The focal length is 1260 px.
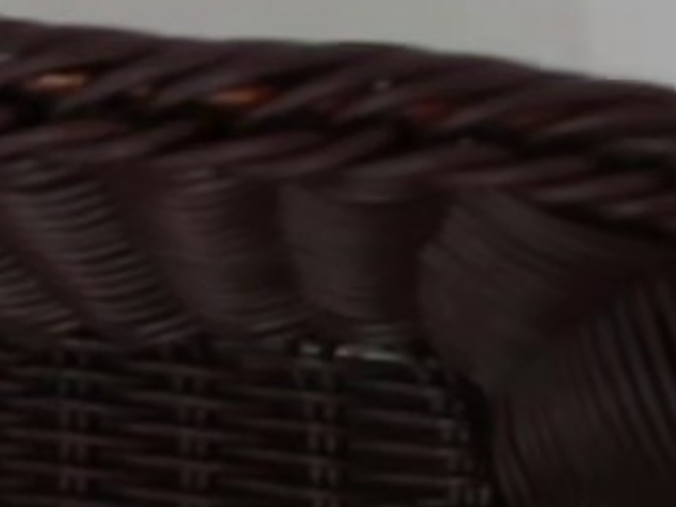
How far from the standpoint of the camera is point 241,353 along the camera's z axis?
0.237m

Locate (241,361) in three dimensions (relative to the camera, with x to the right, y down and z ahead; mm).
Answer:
(-18, 20, 237)

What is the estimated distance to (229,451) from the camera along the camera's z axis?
23.6 cm

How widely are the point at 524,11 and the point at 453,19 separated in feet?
0.045

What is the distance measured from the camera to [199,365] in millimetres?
238

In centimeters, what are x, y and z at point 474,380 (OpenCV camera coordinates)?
(2.5, 2.3, 23.4)

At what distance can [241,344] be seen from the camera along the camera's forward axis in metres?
0.237

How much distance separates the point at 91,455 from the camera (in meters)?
0.236

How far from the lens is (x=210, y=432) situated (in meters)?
0.236

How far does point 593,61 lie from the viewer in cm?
24.3

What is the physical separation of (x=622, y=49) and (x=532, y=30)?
0.058 ft

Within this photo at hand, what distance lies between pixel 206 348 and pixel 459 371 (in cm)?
4.8

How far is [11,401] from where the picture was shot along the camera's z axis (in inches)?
9.32
